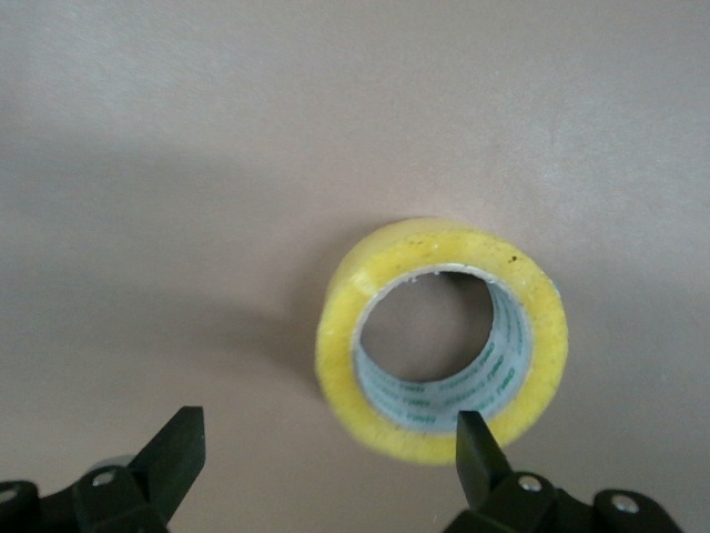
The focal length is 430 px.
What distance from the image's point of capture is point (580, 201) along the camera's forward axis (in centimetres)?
21.8

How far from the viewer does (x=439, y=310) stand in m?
0.230

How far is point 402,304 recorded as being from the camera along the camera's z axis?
229 millimetres

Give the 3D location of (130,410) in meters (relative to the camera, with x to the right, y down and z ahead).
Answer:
(-0.128, 0.078, 0.239)

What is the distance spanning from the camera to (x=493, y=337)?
226 mm

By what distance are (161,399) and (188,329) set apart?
45 millimetres

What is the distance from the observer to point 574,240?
223 millimetres

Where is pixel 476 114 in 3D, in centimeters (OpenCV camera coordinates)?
(5.7, -7.6, 20.9)

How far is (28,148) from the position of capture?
208 mm

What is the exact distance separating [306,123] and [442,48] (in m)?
0.073

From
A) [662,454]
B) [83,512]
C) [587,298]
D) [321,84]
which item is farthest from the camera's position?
[662,454]

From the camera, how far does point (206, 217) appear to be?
217 millimetres

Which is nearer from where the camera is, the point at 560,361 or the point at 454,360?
the point at 560,361

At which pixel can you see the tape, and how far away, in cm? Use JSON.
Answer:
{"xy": [442, 338], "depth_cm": 23.4}

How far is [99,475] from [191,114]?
0.532 ft

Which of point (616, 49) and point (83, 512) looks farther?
point (616, 49)

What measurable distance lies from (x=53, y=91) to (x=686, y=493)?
16.14 inches

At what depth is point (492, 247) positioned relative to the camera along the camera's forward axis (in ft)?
0.581
